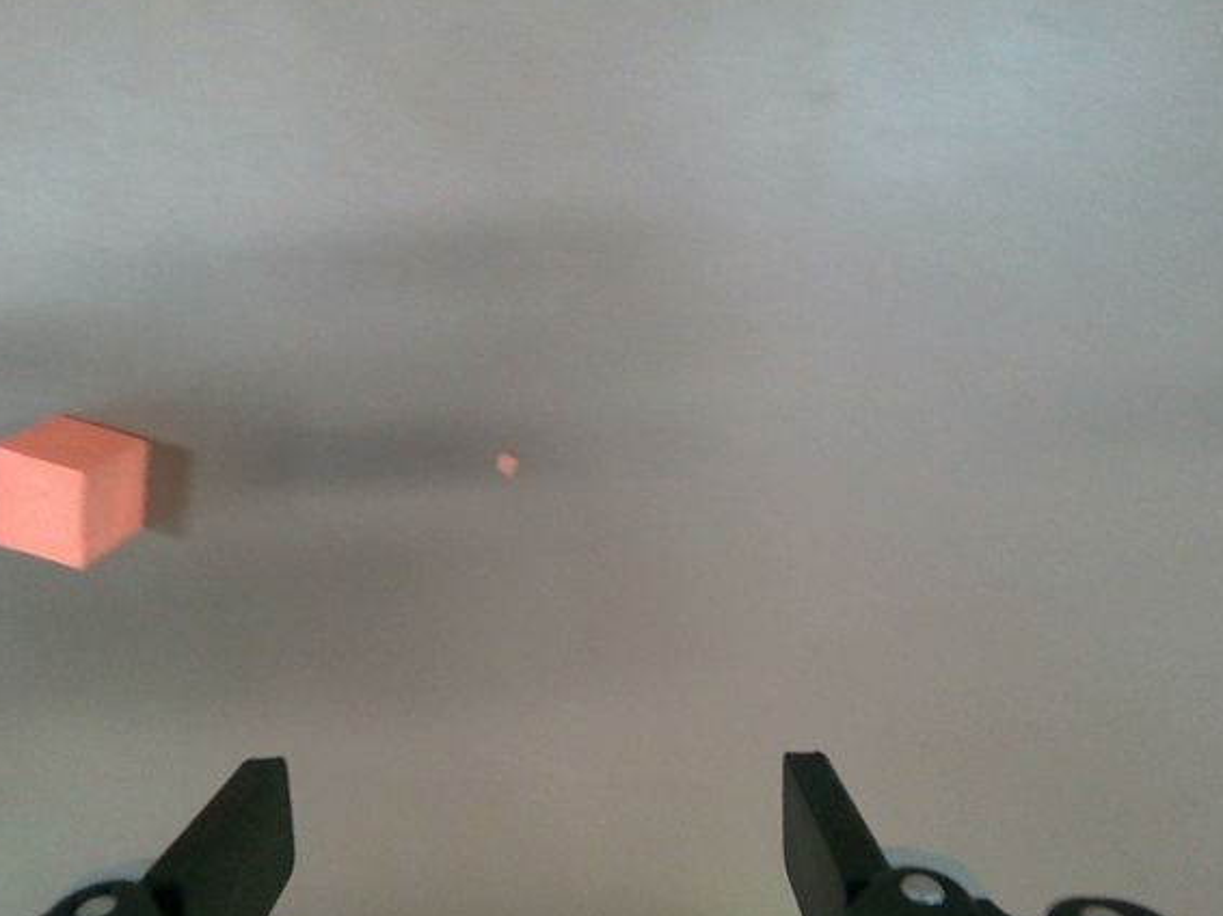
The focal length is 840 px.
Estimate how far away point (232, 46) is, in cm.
44.7
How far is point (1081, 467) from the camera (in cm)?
46.7
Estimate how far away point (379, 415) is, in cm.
50.7
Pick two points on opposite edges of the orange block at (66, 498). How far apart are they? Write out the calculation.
True size ≈ 9.1 cm
Endpoints: (62, 563), (71, 419)
Apparent size = √((71 − 62)² + (563 − 419)²) = 144 px
